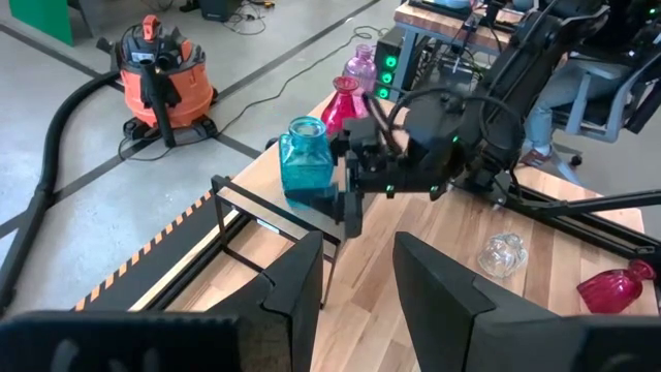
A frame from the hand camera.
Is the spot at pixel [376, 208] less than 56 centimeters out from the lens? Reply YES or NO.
NO.

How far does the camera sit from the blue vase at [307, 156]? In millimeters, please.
422 millimeters.

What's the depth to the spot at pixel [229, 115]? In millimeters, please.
2290 millimeters.

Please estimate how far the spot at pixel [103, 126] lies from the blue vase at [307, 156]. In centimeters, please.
214.1 centimeters.

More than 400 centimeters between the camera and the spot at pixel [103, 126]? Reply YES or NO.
NO.

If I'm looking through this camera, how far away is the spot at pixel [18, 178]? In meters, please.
1.672 meters.

